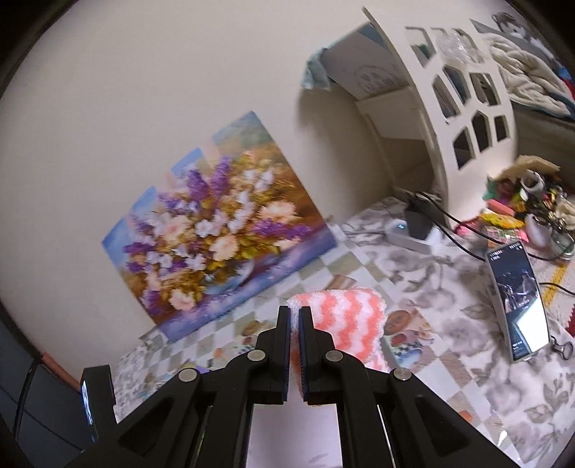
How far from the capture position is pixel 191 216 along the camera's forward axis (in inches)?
20.13

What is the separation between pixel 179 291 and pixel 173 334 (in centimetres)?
16.3

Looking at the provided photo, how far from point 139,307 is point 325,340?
825 millimetres

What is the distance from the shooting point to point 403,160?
567mm

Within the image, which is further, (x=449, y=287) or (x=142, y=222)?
(x=142, y=222)

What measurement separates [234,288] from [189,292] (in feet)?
0.436

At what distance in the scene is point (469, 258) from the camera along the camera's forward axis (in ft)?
0.999

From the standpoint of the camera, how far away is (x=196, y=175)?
0.488m

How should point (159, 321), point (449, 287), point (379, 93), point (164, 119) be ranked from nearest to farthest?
point (449, 287)
point (379, 93)
point (164, 119)
point (159, 321)

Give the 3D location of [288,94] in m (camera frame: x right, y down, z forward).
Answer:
(-0.007, -0.421, 0.474)

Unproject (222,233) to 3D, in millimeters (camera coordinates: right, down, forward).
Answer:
(-169, -49, 527)

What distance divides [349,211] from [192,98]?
551 millimetres

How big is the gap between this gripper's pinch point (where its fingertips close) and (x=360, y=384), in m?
0.073

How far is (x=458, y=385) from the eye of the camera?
184 millimetres

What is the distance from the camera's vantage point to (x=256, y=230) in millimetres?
528

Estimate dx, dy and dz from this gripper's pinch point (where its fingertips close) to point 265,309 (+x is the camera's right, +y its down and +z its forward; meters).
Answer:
(-0.062, 0.094, 0.378)

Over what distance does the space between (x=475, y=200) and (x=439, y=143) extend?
7.11 inches

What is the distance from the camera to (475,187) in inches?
13.60

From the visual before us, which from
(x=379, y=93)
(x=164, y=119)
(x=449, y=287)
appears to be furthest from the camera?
(x=164, y=119)

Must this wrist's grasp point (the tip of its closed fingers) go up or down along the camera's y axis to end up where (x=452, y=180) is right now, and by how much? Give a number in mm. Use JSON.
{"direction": "up", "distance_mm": 175}

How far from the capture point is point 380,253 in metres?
0.444

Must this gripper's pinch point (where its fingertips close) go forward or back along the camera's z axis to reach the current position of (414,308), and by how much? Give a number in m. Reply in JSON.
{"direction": "forward", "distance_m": 0.182}

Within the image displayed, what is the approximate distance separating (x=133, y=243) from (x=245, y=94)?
0.512 metres

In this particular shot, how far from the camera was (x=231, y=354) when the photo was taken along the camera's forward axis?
0.446 metres

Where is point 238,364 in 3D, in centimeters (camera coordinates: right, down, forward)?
(-1.9, 4.0, 7.1)

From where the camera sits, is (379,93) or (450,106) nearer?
(450,106)

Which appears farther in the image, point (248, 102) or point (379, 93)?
point (248, 102)
